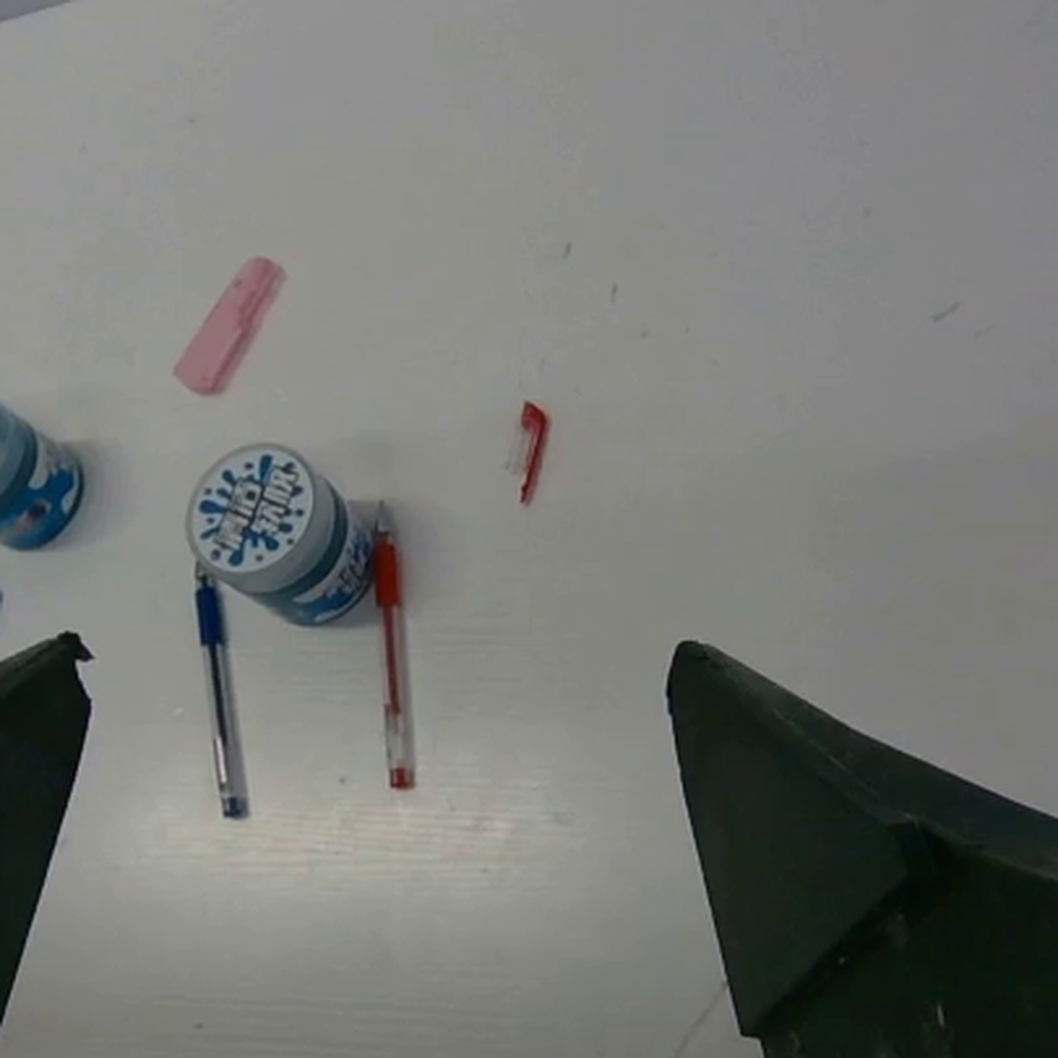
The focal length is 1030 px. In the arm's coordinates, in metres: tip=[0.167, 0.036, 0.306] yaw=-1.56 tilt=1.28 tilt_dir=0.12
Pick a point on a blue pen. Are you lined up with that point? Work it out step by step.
Blue pen: pixel (209, 608)
Spot straight below the gripper: (648, 850)
Gap right in the picture ≈ -0.204 m
Gap up in the picture ≈ 0.119 m
Picture right, in the arm's axes = (cos(yaw), sin(yaw)) = (cos(-1.56), sin(-1.56)) = (0.011, -1.000)
Picture up, in the arm's axes = (-sin(yaw), cos(yaw)) = (1.000, 0.011)
Move = gap right × picture right + gap up × picture up = -0.204 × (0.011, -1.000) + 0.119 × (1.000, 0.011) = (0.117, 0.205) m
Goal = tip + move = (0.167, 0.036) + (0.117, 0.205) = (0.284, 0.241) m
Length of the move = √(0.117² + 0.205²) = 0.236 m
Lined up (within 0.02 m)? 0.236 ≥ 0.02, so no
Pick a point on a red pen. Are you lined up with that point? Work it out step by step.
Red pen: pixel (386, 582)
Spot straight below the gripper: (648, 850)
Gap right in the picture ≈ -0.110 m
Gap up in the picture ≈ 0.122 m
Picture right, in the arm's axes = (cos(yaw), sin(yaw)) = (cos(-1.56), sin(-1.56)) = (0.011, -1.000)
Picture up, in the arm's axes = (-sin(yaw), cos(yaw)) = (1.000, 0.011)
Move = gap right × picture right + gap up × picture up = -0.110 × (0.011, -1.000) + 0.122 × (1.000, 0.011) = (0.121, 0.111) m
Goal = tip + move = (0.167, 0.036) + (0.121, 0.111) = (0.288, 0.147) m
Length of the move = √(0.121² + 0.111²) = 0.164 m
Lined up (within 0.02 m)? 0.164 ≥ 0.02, so no
